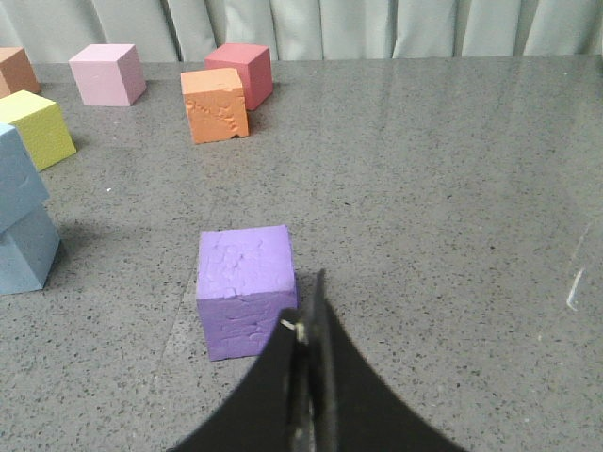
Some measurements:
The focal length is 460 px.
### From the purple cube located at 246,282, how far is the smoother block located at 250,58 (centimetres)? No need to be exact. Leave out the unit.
36

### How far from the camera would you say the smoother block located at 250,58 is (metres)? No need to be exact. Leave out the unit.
0.55

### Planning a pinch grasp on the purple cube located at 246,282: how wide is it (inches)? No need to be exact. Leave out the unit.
2

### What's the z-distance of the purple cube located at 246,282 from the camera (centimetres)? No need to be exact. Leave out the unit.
27

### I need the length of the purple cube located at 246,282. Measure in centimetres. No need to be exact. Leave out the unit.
8

